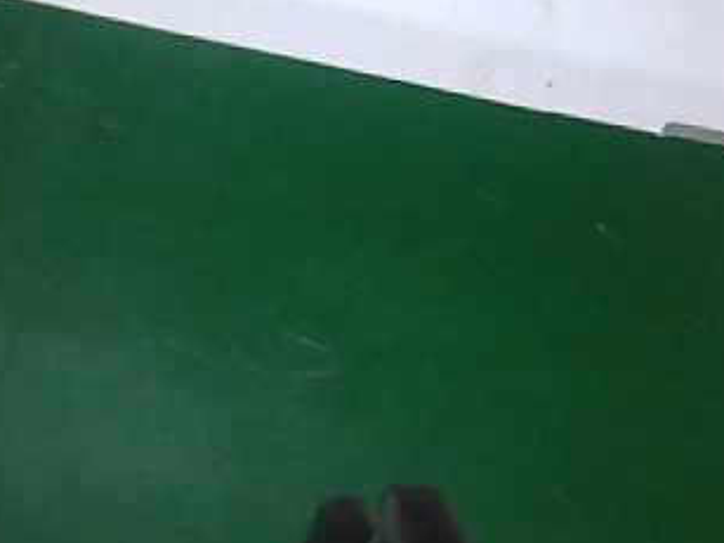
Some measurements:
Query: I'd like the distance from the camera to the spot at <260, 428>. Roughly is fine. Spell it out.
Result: twenty-eight centimetres
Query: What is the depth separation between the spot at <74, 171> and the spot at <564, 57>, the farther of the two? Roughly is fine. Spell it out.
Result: eleven centimetres
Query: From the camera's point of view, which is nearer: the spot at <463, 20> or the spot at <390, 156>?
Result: the spot at <390, 156>
